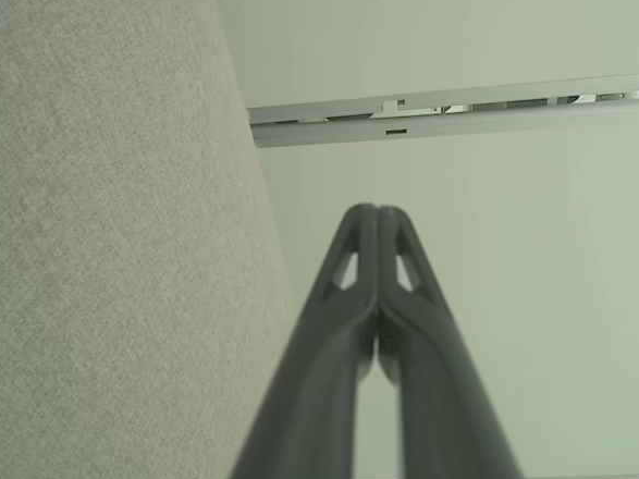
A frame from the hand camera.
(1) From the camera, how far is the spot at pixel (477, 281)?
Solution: 40.8 in.
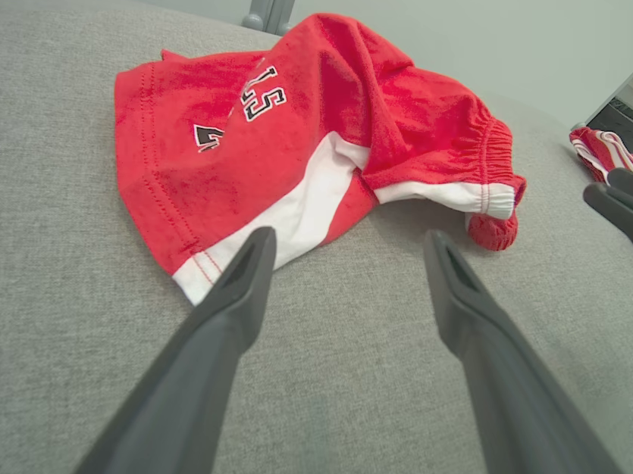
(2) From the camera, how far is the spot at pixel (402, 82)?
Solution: 9.0 in.
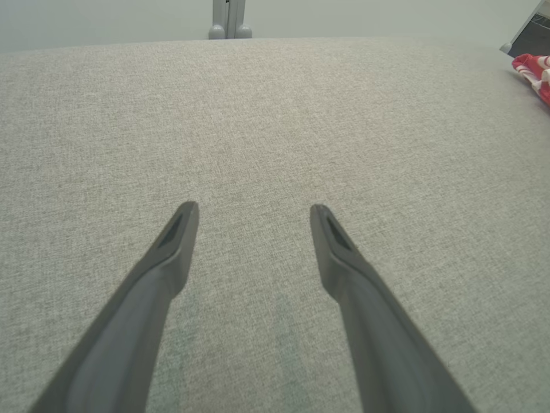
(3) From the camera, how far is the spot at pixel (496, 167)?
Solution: 10.2 in.
